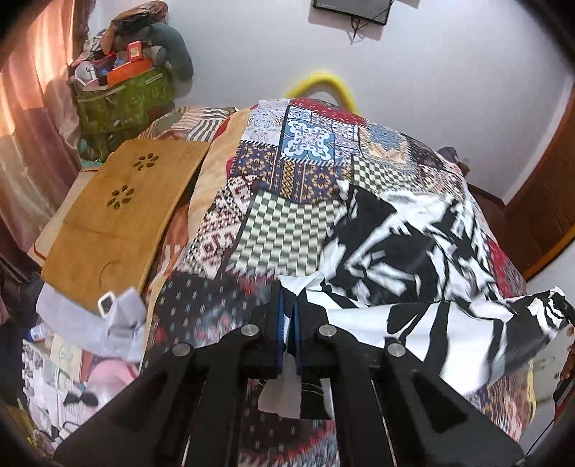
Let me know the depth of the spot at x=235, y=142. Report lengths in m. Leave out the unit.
0.51
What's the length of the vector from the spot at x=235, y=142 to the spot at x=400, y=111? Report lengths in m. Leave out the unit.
1.24
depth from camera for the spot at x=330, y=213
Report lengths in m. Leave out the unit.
0.41
